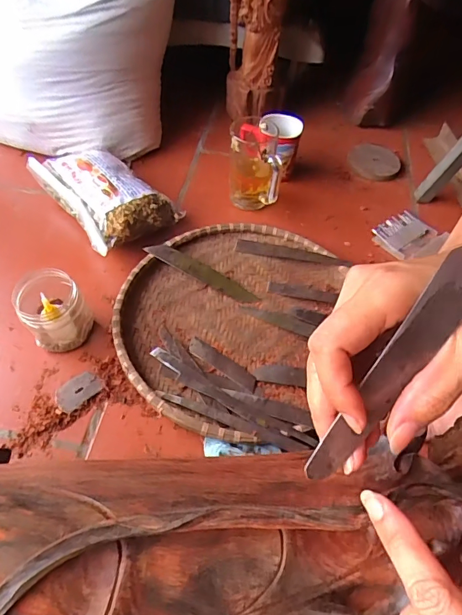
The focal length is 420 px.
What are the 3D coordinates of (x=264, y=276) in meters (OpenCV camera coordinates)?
(0.049, -0.046, 0.627)

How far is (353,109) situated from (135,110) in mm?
479

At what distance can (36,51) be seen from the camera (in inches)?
26.83

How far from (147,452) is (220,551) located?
27.7 centimetres

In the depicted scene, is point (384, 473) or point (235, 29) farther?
point (235, 29)

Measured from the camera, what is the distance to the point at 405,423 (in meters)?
0.192

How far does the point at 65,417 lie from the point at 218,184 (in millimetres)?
521

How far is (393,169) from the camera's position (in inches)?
31.10

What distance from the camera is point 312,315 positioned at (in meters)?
0.586

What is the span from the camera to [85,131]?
74.1 cm

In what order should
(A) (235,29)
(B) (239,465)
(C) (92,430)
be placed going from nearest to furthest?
1. (B) (239,465)
2. (C) (92,430)
3. (A) (235,29)

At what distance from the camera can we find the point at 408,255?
66.3 centimetres

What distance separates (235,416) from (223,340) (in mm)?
117

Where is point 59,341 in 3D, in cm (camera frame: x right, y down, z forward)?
(-21.4, 4.3, 53.3)

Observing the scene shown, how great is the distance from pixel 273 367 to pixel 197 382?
0.098 metres

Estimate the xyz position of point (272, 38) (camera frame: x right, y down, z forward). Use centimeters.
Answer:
(7.6, -49.2, 77.5)

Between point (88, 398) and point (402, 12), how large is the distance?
0.826 m

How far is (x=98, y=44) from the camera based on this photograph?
2.254 ft

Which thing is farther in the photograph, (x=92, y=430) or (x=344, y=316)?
(x=92, y=430)

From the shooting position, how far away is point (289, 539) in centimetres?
22.3

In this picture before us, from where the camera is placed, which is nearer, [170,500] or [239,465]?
[170,500]

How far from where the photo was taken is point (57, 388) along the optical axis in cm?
51.3

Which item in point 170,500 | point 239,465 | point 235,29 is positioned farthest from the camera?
point 235,29
